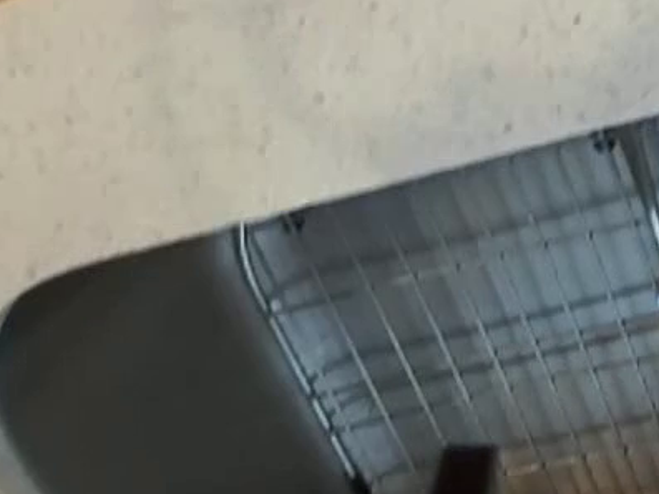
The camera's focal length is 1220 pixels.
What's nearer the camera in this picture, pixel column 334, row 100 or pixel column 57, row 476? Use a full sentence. Out of pixel column 334, row 100 and pixel column 57, row 476, closest to the camera is pixel column 334, row 100.
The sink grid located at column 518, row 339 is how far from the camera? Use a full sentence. Along the camera's viewing axis, the sink grid located at column 518, row 339 is 28.6 in out.
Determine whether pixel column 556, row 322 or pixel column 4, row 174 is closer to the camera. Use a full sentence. Of pixel column 556, row 322 and pixel column 4, row 174, the lower depth value goes to pixel column 4, row 174.
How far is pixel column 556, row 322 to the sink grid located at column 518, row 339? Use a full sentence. The real-world distance between pixel column 556, row 322 and the sink grid located at column 518, row 339 is approximately 1.1 in.
